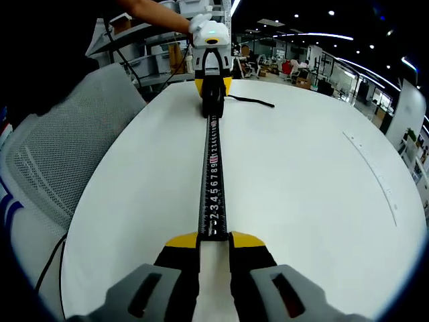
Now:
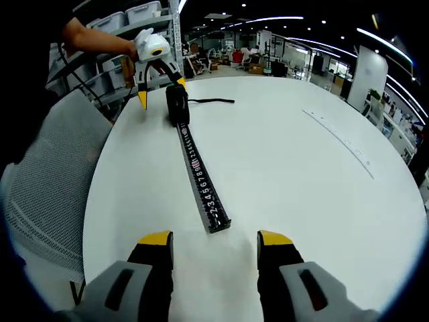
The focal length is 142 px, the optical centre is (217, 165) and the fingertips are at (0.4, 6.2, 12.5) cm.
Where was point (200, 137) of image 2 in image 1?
[229, 135]
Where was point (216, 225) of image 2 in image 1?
[209, 234]
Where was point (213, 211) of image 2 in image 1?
[214, 217]
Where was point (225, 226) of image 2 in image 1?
[221, 238]
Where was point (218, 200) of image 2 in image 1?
[224, 206]
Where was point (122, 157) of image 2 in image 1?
[144, 138]
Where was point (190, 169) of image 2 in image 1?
[205, 163]
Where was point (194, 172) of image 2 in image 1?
[209, 167]
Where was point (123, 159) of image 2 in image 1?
[145, 138]
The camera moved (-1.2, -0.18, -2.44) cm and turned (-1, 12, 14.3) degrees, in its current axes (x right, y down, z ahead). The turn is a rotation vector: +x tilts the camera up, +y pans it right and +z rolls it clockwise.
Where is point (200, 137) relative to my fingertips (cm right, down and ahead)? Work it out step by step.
Match in image 1: (229, 135)
Lens distortion: too large to triangulate
Depth by eye ≈ 26.2 cm
Right of the camera = (x - centre x) × depth / focal length = (200 - 217) × 26.2 / 142 = -3.1 cm
Down from the camera = (y - centre y) × depth / focal length = (137 - 165) × 26.2 / 142 = -5.2 cm
From the fingertips = (right, down, depth) - fingertips = (-3.1, -5.2, 26.2) - (0.4, 6.2, 12.5) = (-3.5, -11.4, 13.7) cm
Would closing now pinch that exact spot? no
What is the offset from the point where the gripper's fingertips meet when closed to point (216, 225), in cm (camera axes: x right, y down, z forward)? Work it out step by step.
Match in image 1: (209, 234)
Lens distortion: too large to triangulate
Depth by eye ≈ 13.7 cm
Right of the camera ≈ -0.1 cm
Down from the camera ≈ 6.1 cm
From the fingertips = (right, down, depth) - fingertips = (-0.1, 6.1, 13.7) - (0.4, 6.2, 12.5) = (-0.5, -0.1, 1.2) cm
Would closing now pinch that exact spot? maybe
